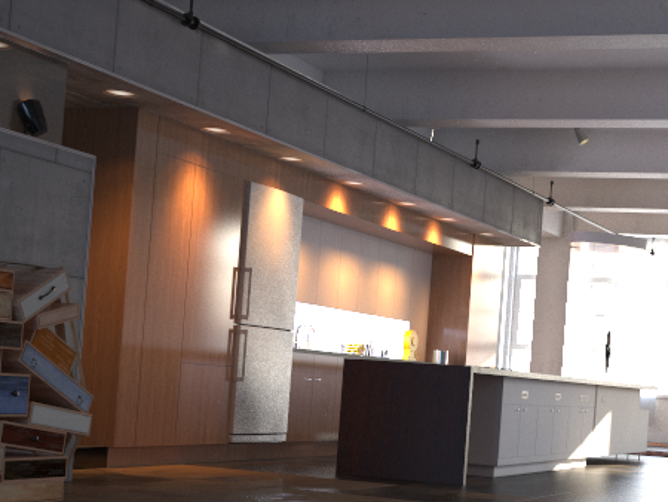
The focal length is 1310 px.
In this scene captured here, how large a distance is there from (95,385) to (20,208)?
2.18 meters

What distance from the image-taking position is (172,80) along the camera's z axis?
32.5 ft

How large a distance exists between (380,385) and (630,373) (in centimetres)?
1379

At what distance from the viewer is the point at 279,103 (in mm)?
11239

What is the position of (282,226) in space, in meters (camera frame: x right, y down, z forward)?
(-0.45, -0.21, 12.18)

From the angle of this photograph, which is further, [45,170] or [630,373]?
[630,373]

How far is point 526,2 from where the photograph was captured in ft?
33.1

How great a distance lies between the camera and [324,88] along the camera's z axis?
1170cm

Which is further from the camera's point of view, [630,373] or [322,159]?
[630,373]

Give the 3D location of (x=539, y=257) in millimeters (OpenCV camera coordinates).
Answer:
(3403, 95, 21766)

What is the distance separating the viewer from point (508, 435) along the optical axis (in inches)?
461

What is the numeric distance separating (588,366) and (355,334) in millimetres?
9874

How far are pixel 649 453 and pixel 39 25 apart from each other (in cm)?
1207

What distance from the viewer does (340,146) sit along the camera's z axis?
12.2 meters

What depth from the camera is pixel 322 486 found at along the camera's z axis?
31.4 feet

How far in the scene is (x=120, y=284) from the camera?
10260 millimetres

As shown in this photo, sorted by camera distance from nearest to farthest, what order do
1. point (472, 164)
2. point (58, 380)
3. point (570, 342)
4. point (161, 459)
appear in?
point (58, 380) < point (161, 459) < point (472, 164) < point (570, 342)

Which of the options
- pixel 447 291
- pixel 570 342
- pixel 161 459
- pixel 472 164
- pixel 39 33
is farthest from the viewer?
pixel 570 342

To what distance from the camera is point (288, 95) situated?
11367 mm

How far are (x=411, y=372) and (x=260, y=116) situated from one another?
2393mm

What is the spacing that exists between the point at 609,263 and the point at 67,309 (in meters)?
17.8

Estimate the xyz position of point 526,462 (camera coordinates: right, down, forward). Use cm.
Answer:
(179, 199, 1219)

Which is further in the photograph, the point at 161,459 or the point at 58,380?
the point at 161,459
